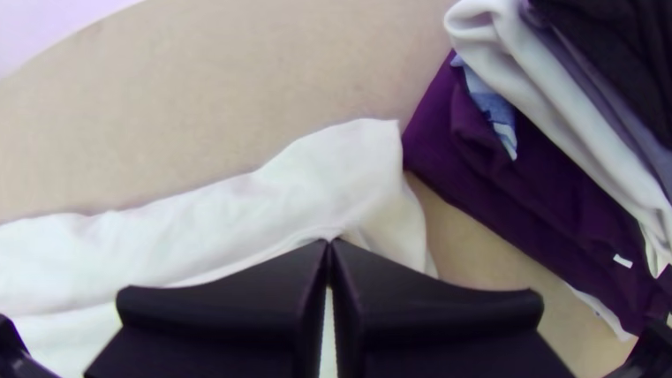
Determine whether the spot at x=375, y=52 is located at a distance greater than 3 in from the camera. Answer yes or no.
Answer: yes
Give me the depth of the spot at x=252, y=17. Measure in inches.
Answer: 8 in
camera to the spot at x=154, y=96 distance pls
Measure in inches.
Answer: 7 in
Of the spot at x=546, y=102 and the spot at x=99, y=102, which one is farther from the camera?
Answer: the spot at x=99, y=102
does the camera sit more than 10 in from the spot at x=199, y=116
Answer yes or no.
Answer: no
